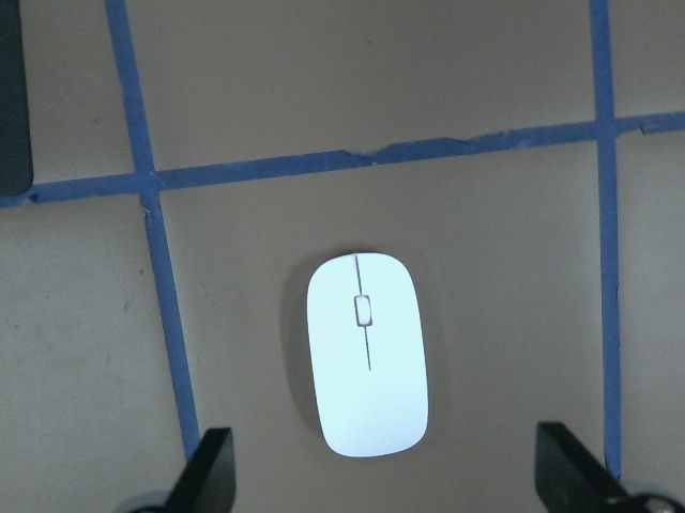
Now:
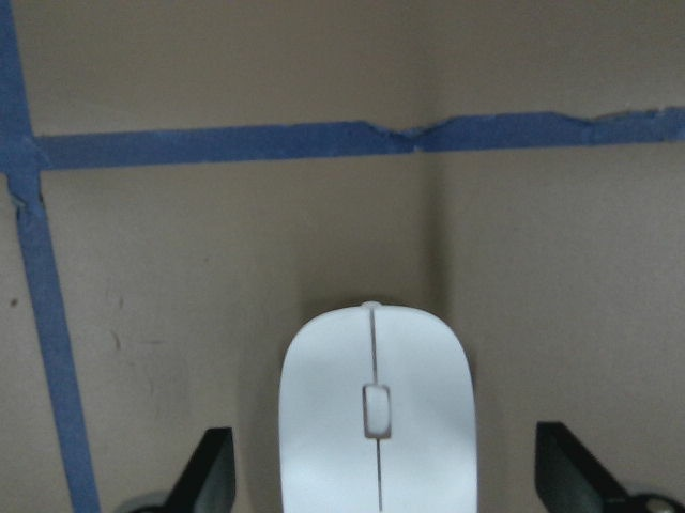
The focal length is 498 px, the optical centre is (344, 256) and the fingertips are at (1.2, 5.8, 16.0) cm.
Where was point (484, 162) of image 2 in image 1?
[412, 168]
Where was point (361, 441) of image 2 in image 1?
[355, 328]
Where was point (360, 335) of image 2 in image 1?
[350, 269]
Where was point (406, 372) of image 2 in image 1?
[378, 287]
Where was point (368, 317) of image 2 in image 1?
[354, 259]
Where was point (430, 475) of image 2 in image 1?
[396, 345]
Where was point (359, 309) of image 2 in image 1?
[348, 256]
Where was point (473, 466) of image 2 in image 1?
[421, 342]
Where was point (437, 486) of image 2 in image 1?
[401, 352]
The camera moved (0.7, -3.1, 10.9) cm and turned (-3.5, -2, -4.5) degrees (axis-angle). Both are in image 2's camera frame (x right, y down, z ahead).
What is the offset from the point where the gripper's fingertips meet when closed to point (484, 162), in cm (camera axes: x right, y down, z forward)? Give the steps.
Same point in image 1: (412, 168)
Lens distortion: small
Corrected for the turn = (412, 168) rotated by (3.5, 2, 4.5) degrees = (439, 142)
Shift in x = 439 - 484 = -45 px
Pixels from centre = 439 - 344 = 95 px
Depth = (focal length * move right - pixels from centre * move ahead) / shift = (498 * 0.7 - 95 * 10.9) / (-45) = (348.6 - 1035.5) / (-45) = -686.9 / (-45) = 15.3 cm
Right of the camera = (x - centre x) * depth / focal length = (484 - 344) * 15.3 / 498 = 4.3 cm
Down from the camera = (y - centre y) * depth / focal length = (162 - 256) * 15.3 / 498 = -2.9 cm
Offset = (right, down, depth) - fingertips = (4.3, -2.9, 15.3) - (1.2, 5.8, 16.0) = (3.1, -8.7, -0.7) cm
Between the fingers? no
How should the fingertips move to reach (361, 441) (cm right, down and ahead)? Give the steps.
Same point in image 1: (355, 328)
Lens distortion: small
Corrected for the turn = (355, 328) rotated by (3.5, 2, 4.5) degrees = (368, 299)
Shift in y = 299 - 441 = -142 px
Pixels from centre = 299 - 256 = 43 px
Depth = (focal length * move down - pixels from centre * move ahead) / shift = (498 * (-3.1) - 43 * 10.9) / (-142) = (-1543.8 - 468.7) / (-142) = -2012.5 / (-142) = 14.2 cm
Right of the camera = (x - centre x) * depth / focal length = (361 - 344) * 14.2 / 498 = 0.5 cm
Down from the camera = (y - centre y) * depth / focal length = (441 - 256) * 14.2 / 498 = 5.3 cm
Offset = (right, down, depth) - fingertips = (0.5, 5.3, 14.2) - (1.2, 5.8, 16.0) = (-0.7, -0.5, -1.8) cm
Between the fingers? yes
